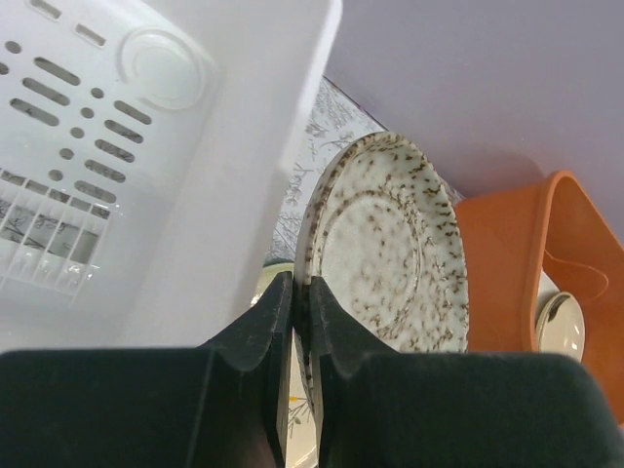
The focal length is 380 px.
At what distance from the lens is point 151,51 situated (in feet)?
1.06

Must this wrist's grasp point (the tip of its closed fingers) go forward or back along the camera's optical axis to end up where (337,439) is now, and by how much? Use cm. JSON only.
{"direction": "back", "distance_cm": 8.9}

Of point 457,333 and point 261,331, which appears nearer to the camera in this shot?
point 261,331

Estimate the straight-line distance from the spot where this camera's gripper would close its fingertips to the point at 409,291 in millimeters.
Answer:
67

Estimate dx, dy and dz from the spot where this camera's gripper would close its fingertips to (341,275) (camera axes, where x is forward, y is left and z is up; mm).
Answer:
(11, -17, 2)

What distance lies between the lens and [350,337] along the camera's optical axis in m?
0.09

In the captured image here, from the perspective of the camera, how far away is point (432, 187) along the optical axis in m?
0.18

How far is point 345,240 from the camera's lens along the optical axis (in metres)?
0.16

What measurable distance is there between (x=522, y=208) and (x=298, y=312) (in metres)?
0.44

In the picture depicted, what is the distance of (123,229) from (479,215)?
0.45m

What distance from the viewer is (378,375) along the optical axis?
37 mm

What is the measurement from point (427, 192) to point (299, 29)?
0.531 feet

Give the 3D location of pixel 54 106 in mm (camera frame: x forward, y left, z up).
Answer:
(278, 184, 96)

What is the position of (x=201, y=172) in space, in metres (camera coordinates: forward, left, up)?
(0.325, 0.088, 0.056)

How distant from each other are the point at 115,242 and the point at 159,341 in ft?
0.29

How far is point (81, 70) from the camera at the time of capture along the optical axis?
0.953 ft

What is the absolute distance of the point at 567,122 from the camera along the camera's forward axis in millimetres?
439

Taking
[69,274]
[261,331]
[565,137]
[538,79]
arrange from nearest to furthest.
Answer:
[261,331]
[69,274]
[538,79]
[565,137]

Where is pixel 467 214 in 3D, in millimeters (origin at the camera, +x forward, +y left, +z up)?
(548, -235, 32)

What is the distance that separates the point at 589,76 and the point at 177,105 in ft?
1.30

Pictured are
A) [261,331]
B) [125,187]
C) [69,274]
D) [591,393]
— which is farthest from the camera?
[125,187]

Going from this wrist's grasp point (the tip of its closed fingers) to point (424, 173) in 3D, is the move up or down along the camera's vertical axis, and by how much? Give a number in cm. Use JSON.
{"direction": "up", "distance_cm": 4.8}

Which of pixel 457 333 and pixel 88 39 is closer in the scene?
pixel 457 333

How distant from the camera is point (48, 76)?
0.911 feet

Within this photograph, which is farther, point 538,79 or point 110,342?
point 538,79

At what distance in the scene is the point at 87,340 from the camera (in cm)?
28.2

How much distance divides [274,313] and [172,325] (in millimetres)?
175
